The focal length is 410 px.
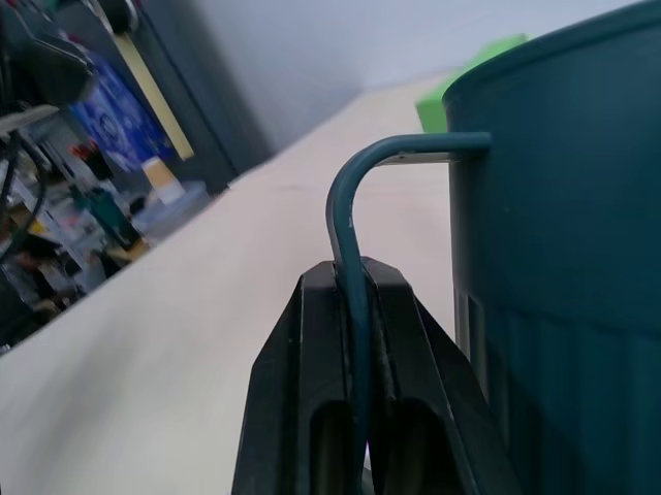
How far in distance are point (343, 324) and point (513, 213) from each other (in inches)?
1.48

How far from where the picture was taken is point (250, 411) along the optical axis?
60 millimetres

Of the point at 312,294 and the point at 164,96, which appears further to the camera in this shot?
the point at 164,96

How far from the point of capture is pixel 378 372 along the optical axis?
0.065m

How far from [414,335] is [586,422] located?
35mm

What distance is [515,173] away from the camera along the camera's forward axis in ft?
0.240

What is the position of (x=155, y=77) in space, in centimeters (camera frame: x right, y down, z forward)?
(-37.8, -38.1, 90.5)

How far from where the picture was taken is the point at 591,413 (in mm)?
70

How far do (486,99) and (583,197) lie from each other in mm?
24

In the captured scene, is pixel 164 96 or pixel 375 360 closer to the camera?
pixel 375 360

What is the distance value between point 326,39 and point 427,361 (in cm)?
87.1

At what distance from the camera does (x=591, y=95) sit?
0.064 metres

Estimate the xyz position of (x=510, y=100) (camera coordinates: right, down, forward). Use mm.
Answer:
(33, -26, 72)

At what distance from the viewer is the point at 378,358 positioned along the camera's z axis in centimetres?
6.5

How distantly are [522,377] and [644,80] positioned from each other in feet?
0.178

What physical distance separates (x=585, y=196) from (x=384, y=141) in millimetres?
36

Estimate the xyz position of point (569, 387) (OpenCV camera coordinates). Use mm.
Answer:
(43, 25, 71)

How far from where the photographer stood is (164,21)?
2.818 ft

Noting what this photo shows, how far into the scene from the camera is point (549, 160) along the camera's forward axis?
7.0 cm

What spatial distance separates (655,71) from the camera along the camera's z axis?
59 millimetres
